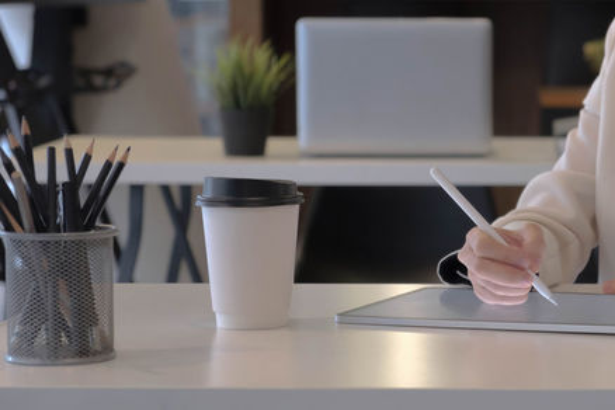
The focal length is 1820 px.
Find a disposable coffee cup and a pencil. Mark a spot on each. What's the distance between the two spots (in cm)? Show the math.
Disposable coffee cup: pixel (250, 249), depth ~ 154.3 cm
Pencil: pixel (28, 183), depth ~ 145.9 cm
Difference across the image ~ 17.9 cm
Depth difference = 154.3 - 145.9 = 8.4 cm
Straight-line distance = sqrt(difference across the image**2 + depth difference**2) = sqrt(17.9**2 + 8.4**2) = 19.8 cm
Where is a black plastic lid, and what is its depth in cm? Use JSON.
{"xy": [249, 193], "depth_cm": 153.4}
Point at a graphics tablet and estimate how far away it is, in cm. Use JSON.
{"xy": [524, 313], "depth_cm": 161.2}
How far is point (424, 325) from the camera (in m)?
1.58
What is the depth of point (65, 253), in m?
1.44
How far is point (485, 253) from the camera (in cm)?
170.3
